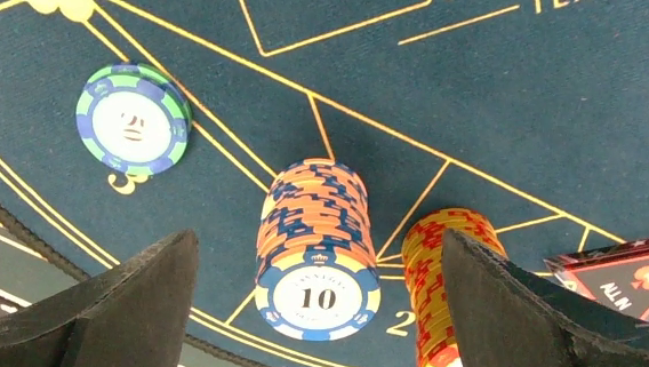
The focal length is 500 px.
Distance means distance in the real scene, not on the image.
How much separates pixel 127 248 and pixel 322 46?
124 millimetres

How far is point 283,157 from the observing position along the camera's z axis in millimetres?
193

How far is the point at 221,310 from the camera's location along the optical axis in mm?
237

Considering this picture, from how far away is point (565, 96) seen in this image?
180mm

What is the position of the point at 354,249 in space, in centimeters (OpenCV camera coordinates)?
(0.9, 2.0, 15.4)

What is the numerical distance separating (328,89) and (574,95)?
0.293ft

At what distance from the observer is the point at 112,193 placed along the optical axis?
201mm

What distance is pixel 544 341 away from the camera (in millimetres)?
84

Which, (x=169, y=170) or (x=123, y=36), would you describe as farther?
(x=169, y=170)

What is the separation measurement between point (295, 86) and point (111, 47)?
64mm

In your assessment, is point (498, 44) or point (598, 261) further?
point (598, 261)

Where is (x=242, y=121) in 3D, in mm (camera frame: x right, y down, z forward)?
(-31, -23, 185)

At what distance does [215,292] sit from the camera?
0.23m

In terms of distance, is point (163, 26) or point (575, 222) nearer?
point (163, 26)

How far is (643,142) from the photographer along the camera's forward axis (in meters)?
0.19

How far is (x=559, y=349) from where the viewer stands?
0.08 m

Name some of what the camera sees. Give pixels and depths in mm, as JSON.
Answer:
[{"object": "green-and-blue chip", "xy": [131, 120], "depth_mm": 177}, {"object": "red-edged black triangular marker", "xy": [646, 271], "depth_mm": 214}]

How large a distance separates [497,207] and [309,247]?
9.5 cm
